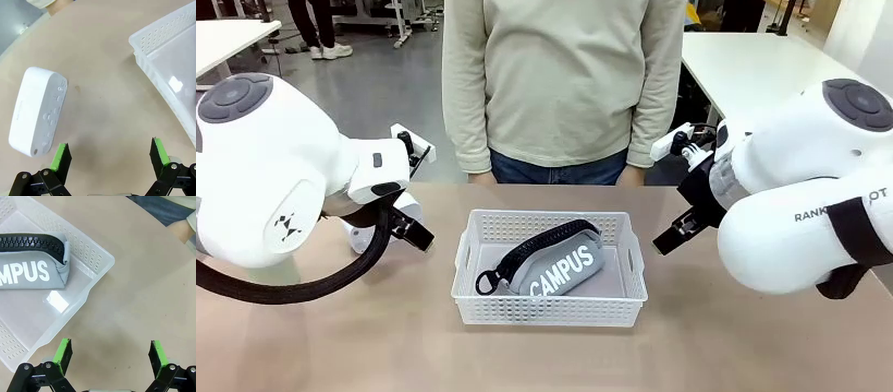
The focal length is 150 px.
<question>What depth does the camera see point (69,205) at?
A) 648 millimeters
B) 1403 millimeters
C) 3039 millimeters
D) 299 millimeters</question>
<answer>D) 299 millimeters</answer>
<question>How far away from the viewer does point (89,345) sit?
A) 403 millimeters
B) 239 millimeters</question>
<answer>B) 239 millimeters</answer>
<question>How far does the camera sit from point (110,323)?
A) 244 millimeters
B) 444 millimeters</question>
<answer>A) 244 millimeters</answer>
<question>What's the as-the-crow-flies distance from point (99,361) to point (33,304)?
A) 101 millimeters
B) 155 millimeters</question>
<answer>B) 155 millimeters</answer>
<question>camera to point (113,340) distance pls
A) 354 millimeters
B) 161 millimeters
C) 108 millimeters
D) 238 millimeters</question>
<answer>D) 238 millimeters</answer>
